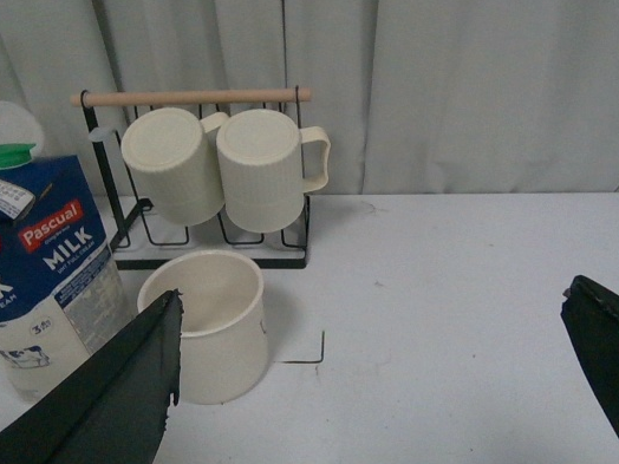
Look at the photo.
Question: Fingertips to the cup seen at [219, 282], what's the distance? Measure in inches.
Answer: Around 12.8 in to the cup seen at [219, 282].

Question: How far would the fingers have to move in a straight line to touch the white mug seen at [169, 157]? Measure in inches.
Answer: Around 13.6 in, I'd say.

